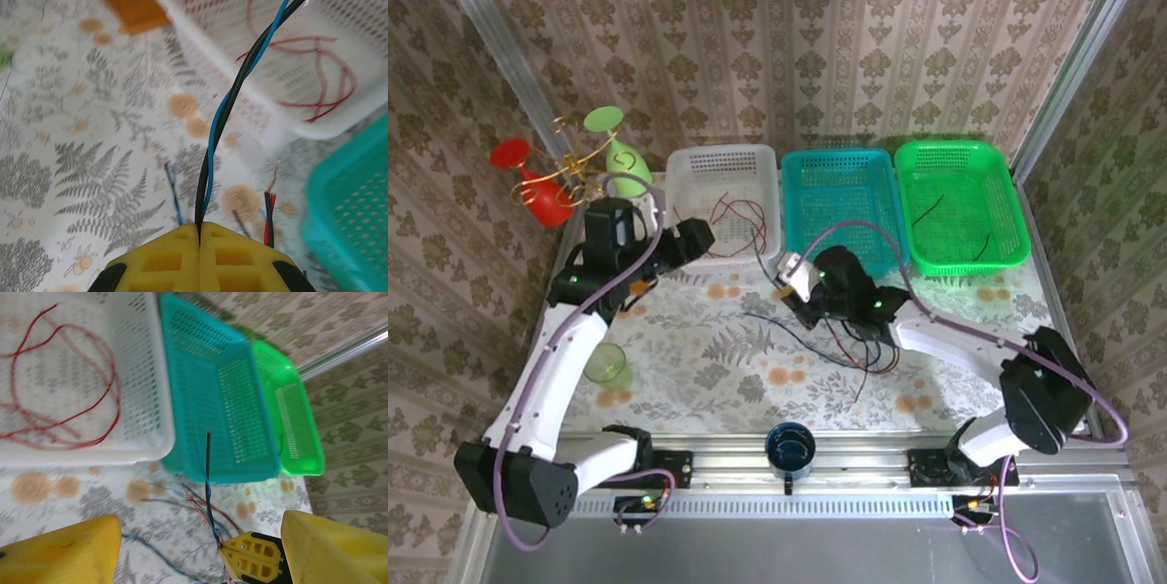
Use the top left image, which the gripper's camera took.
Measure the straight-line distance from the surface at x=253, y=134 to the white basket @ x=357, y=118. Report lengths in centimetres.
About 12.5 centimetres apart.
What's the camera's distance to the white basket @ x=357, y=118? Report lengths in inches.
The depth is 7.8 inches.
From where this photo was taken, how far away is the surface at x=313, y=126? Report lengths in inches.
The camera is 7.5 inches from the surface at x=313, y=126.
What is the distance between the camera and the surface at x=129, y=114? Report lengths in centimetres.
The depth is 30.4 centimetres.
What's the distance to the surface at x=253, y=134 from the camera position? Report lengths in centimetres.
That's 30.5 centimetres.
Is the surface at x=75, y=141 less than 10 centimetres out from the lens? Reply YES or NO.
NO
